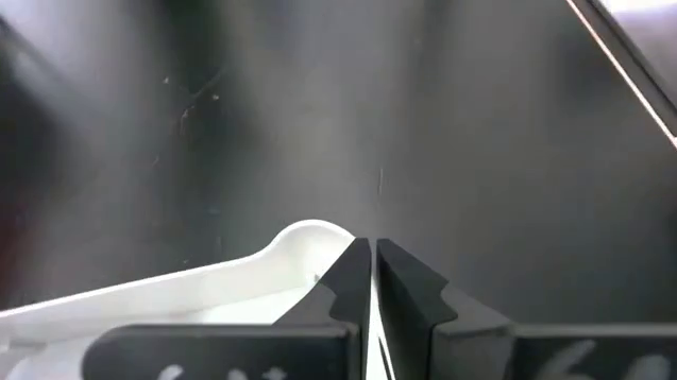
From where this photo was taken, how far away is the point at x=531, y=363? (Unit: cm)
4 centimetres
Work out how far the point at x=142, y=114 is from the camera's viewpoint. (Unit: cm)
19 centimetres
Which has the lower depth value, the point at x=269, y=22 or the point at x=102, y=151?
the point at x=102, y=151
